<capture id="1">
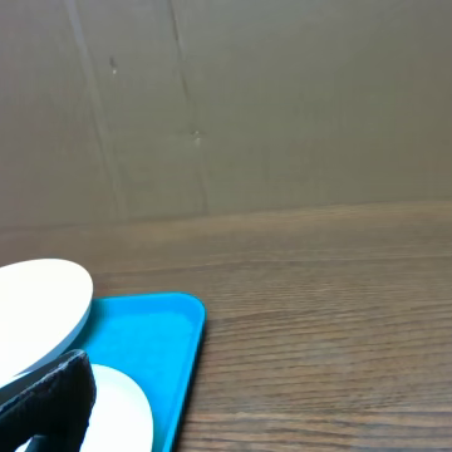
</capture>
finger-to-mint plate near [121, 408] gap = 262 millimetres
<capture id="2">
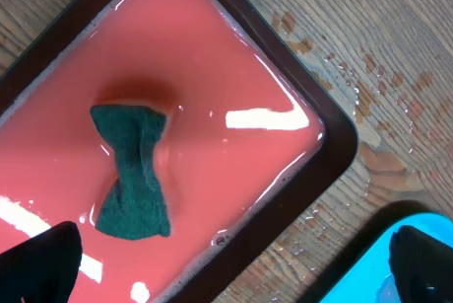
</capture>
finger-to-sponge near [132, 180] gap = 123 millimetres
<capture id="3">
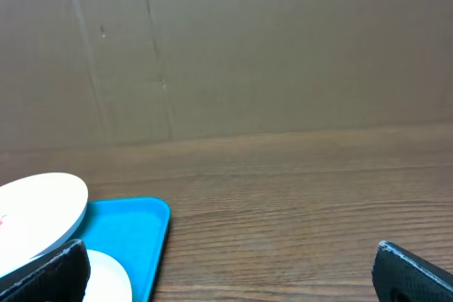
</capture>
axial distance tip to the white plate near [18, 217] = 263 millimetres
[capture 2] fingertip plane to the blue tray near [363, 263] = 127 millimetres
